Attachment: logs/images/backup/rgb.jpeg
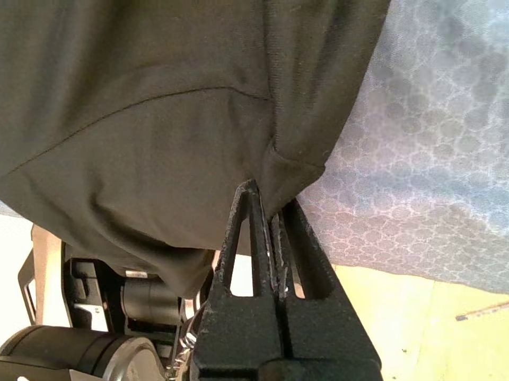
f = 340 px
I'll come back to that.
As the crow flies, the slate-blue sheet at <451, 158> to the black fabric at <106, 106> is 0.12 m.
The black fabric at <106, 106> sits 0.12 m from the camera.
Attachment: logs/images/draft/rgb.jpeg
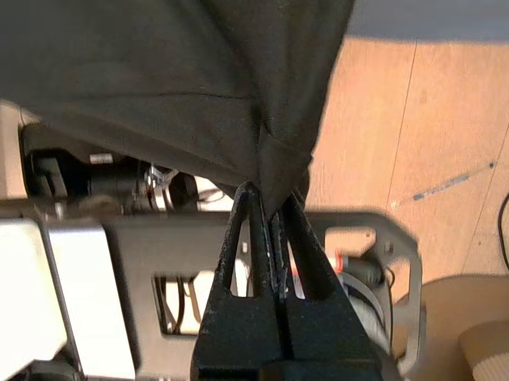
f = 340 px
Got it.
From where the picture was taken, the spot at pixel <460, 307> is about 0.83 m away.
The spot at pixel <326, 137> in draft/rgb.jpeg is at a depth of 0.73 m.
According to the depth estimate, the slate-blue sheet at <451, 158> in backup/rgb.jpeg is 0.11 m from the camera.
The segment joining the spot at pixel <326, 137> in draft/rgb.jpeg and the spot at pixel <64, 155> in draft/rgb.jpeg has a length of 0.51 m.
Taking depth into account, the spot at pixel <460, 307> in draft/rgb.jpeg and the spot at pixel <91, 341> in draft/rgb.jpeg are 0.84 m apart.
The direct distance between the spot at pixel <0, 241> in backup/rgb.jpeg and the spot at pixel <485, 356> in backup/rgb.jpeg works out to 1.18 m.
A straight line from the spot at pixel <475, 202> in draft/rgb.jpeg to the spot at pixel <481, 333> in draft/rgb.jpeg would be 0.33 m long.
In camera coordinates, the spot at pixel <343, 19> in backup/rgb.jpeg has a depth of 0.09 m.
